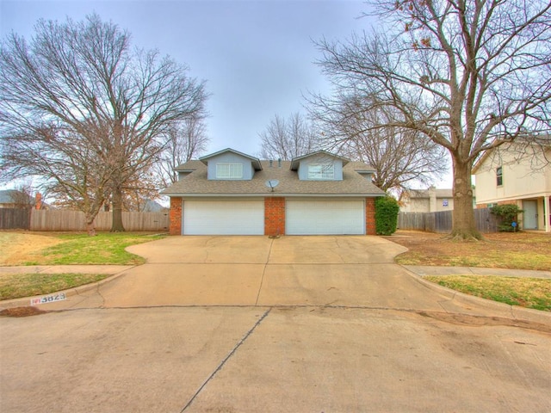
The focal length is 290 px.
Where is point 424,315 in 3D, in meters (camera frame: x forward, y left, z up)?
(5.04, -2.59, -1.90)

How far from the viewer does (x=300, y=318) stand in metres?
4.83

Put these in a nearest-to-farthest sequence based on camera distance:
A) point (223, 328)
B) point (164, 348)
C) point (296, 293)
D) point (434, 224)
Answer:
point (164, 348), point (223, 328), point (296, 293), point (434, 224)

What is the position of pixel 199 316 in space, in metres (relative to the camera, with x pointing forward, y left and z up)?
(4.95, 1.30, -1.88)

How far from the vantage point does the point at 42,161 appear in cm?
1631

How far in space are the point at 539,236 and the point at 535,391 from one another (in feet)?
58.2

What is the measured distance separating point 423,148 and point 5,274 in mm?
14704

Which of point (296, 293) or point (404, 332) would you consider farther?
point (296, 293)

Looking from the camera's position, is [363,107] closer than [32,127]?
Yes

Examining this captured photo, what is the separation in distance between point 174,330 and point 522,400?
13.5 feet

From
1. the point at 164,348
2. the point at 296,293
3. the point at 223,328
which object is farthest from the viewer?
the point at 296,293

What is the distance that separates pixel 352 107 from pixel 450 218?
16.2 m

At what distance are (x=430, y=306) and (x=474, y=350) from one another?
70.3 inches

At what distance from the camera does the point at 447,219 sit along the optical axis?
23.2m

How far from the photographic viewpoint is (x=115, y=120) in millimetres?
20078

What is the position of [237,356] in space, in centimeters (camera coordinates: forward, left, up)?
(349, 46, -181)

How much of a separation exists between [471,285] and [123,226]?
24.8m

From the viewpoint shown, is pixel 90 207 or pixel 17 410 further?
pixel 90 207

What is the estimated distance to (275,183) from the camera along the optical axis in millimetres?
15484

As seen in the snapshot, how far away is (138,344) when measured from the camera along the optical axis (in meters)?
3.83

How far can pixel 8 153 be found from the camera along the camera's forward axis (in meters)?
16.1

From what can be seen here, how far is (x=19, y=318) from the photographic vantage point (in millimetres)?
5000

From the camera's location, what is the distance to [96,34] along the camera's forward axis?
20141 millimetres
